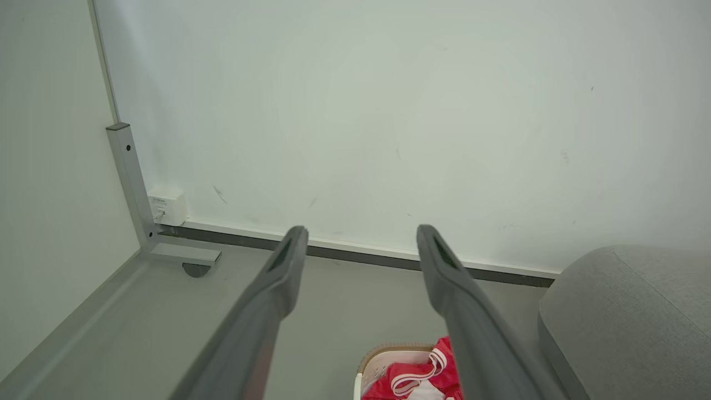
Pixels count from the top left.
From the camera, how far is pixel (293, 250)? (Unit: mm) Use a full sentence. Relative to the camera, pixel (293, 250) sits at a depth of 94 millimetres.
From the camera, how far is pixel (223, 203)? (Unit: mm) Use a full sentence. Relative to the camera, pixel (223, 203) sits at a depth of 780 millimetres.
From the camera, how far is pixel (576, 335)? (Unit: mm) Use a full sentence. Relative to the camera, pixel (576, 335) sits at a depth of 539 millimetres.
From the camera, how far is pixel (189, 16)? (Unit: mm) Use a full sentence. Relative to the camera, pixel (189, 16) sits at a depth of 558 millimetres.
